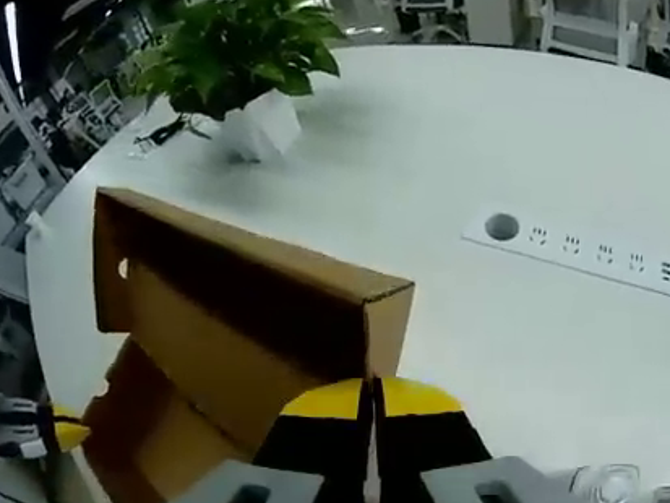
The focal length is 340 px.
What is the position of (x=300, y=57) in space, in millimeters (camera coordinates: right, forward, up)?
(-65, 513, 326)

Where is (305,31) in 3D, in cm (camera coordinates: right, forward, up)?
(-5.5, 46.3, 34.8)

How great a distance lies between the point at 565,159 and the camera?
39.5 cm

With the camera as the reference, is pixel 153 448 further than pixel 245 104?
No

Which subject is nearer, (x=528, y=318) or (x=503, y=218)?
(x=528, y=318)

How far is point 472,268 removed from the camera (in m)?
0.350

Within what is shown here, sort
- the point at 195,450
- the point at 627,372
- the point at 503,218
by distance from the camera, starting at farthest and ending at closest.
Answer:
1. the point at 503,218
2. the point at 195,450
3. the point at 627,372

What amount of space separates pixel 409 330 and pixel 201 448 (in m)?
0.263

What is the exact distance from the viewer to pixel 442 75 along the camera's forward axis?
65.7 cm

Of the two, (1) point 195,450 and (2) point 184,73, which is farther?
(2) point 184,73

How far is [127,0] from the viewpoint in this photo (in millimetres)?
4026

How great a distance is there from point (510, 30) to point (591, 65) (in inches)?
88.99

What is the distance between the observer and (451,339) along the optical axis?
1.016ft

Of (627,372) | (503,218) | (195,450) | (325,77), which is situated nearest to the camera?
(627,372)

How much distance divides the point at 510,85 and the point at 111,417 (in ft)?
2.779

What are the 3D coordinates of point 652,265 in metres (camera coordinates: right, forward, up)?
(0.351, 0.258, -0.023)

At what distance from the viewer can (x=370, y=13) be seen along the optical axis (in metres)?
3.958

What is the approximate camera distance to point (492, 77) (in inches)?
23.41

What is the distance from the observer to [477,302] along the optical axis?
32.3 cm

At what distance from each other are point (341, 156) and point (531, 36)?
3.152m

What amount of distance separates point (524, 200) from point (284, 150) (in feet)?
1.430

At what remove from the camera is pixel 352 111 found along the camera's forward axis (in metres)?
0.658

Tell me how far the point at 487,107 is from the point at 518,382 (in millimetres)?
475
